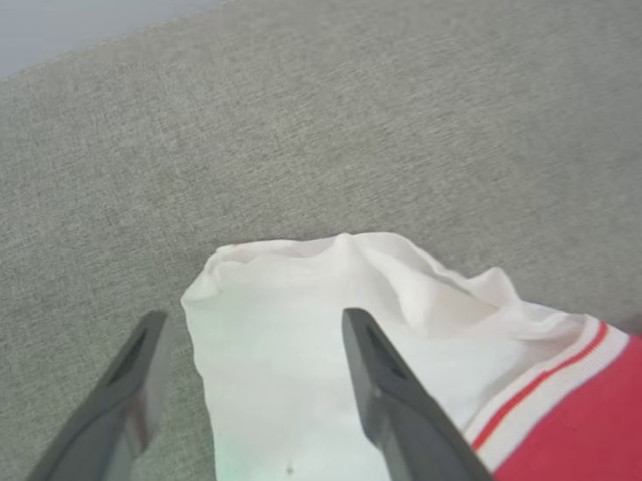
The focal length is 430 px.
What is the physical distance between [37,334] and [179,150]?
101 millimetres

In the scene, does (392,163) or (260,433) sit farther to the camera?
(392,163)

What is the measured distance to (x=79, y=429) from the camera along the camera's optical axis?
65 millimetres

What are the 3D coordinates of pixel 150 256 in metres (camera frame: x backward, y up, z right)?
(-0.177, -0.007, -0.073)

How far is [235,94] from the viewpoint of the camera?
0.209 meters

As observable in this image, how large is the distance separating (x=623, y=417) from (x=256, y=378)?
0.486 ft

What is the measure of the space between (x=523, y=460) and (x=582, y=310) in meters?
0.068

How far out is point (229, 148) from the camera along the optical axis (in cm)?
20.0

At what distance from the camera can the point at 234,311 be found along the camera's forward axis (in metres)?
0.173

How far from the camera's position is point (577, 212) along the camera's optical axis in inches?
8.25

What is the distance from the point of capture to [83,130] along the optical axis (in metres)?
0.194

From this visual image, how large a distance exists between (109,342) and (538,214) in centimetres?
19.5

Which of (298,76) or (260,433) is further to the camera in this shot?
(298,76)

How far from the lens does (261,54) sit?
21.3 centimetres

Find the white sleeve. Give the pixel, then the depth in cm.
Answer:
(283, 385), 16.5 cm

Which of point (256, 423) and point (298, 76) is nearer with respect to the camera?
point (256, 423)

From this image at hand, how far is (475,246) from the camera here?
197 mm

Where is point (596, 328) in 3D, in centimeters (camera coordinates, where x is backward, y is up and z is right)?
(-19.0, -3.7, 11.4)
